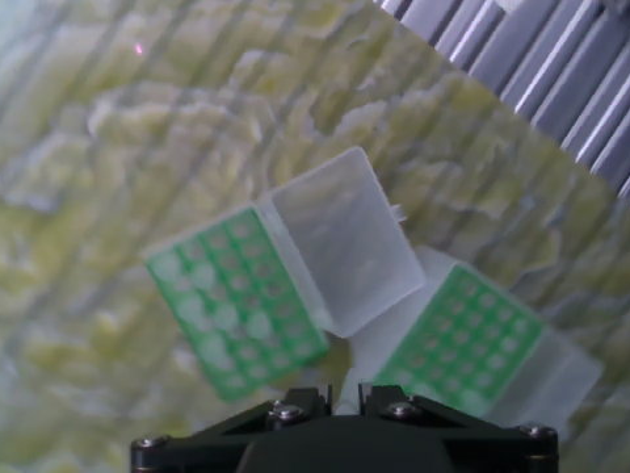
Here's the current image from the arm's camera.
The z-distance from the camera to the spot at (158, 65) is 20.9 inches.
In the real scene, the spot at (88, 54) and the spot at (273, 59) are separated by 6.2 inches, point to point.
From the viewpoint of this photo, the spot at (68, 185) is 21.2 inches away.
The distance between the lens and the spot at (273, 59) is 21.1 inches.
The camera sees the spot at (88, 54) at a depth of 20.7 inches.
